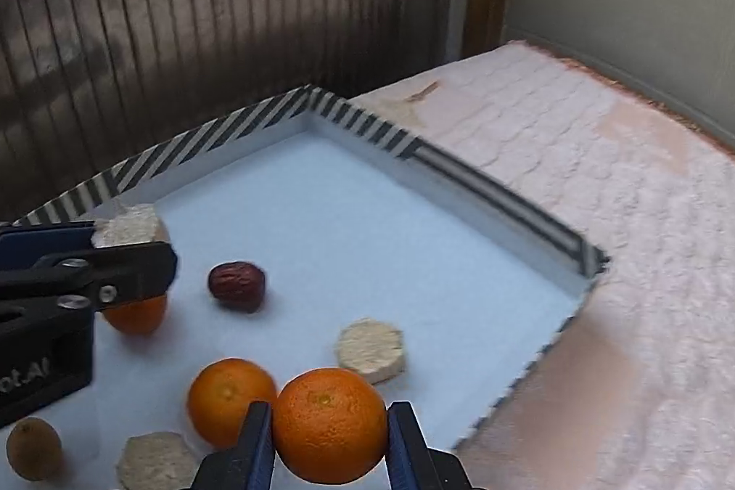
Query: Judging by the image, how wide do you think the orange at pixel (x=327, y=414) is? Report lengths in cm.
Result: 2.9 cm.
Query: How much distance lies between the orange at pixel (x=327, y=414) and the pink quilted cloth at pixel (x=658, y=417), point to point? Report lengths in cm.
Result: 16.6 cm.
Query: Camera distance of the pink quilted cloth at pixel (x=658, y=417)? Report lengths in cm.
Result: 16.0 cm.
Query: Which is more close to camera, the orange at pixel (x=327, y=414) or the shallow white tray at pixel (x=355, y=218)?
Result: The orange.
